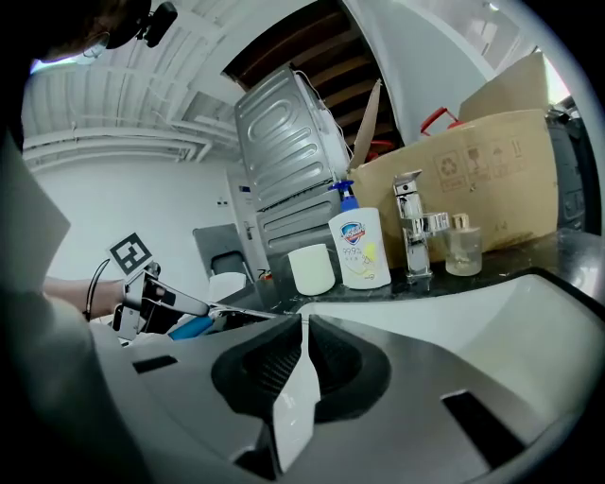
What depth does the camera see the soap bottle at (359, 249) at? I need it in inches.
The soap bottle at (359, 249) sits about 9.3 in away.
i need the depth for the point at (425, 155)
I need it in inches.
Estimated at 7.4 in.
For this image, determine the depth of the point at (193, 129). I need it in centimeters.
122.2 cm.
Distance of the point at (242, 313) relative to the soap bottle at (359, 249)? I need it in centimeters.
Around 25.6 cm.
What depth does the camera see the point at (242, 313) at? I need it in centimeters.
Roughly 25.7 cm from the viewpoint.
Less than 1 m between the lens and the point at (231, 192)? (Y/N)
N
